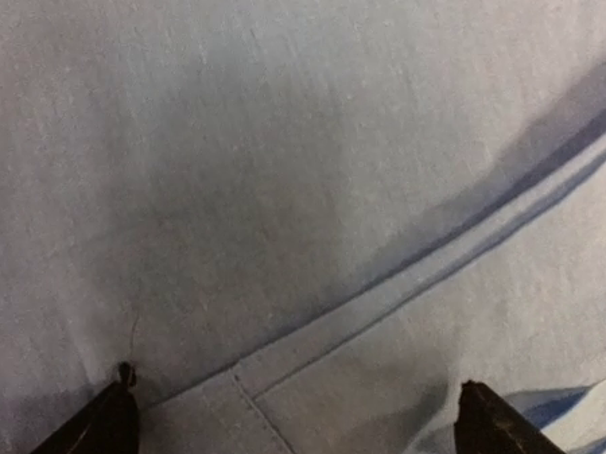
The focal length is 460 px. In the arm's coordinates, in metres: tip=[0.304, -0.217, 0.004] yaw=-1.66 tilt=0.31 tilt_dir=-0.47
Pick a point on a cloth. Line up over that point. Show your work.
Cloth: at (240, 108)
Spot straight below the gripper: (294, 398)
Offset right in the picture ~ -0.010 m
Offset up in the picture ~ 0.065 m
Picture right, in the arm's axes = (cos(yaw), sin(yaw)) = (cos(-1.66), sin(-1.66)) = (-0.089, -0.996)
Picture up, in the arm's axes = (-sin(yaw), cos(yaw)) = (0.996, -0.089)
Move = offset right * picture right + offset up * picture up = -0.010 * (-0.089, -0.996) + 0.065 * (0.996, -0.089) = (0.066, 0.004) m
Target = tip + move = (0.304, -0.217) + (0.066, 0.004) = (0.370, -0.213) m
Distance to move = sqrt(0.066**2 + 0.004**2) = 0.066 m
Already lined up (within 0.02 m)? 0.066 >= 0.02, so no
